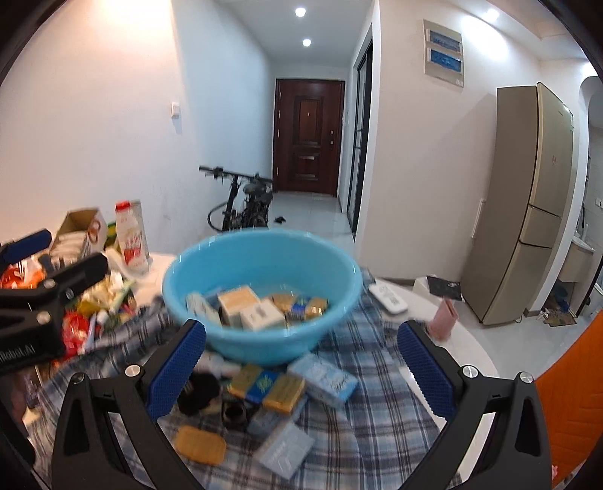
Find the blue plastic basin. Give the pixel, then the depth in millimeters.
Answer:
[260,339], 217 millimeters

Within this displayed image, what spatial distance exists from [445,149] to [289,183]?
3049 mm

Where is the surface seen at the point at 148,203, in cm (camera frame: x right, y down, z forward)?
(-83.2, -27.7, 104.3)

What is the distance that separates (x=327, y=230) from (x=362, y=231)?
3.646ft

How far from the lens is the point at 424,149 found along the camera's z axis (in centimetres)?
125.3

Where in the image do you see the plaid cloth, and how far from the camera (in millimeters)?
[377,426], 231 millimeters

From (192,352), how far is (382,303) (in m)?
0.42

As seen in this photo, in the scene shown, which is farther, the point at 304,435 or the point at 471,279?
the point at 471,279

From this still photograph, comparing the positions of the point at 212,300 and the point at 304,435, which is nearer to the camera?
the point at 304,435

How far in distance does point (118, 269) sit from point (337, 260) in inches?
19.88

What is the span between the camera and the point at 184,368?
8.3 cm

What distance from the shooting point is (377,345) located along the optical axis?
13.64 inches

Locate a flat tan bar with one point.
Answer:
(200, 445)

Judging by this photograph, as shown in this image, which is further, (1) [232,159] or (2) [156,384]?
(1) [232,159]

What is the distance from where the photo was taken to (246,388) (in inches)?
9.57

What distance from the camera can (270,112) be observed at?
323.6 centimetres

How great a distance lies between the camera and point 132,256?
1.541 feet

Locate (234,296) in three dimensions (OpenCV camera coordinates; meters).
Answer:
(-0.109, 0.069, 0.367)

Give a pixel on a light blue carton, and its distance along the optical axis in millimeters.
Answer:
(324, 379), 269 millimeters

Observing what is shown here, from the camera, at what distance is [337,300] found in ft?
1.19

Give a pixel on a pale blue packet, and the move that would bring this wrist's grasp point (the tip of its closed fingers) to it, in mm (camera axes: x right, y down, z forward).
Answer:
[285,449], offset (-18, 172, 53)

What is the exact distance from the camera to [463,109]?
1056 mm
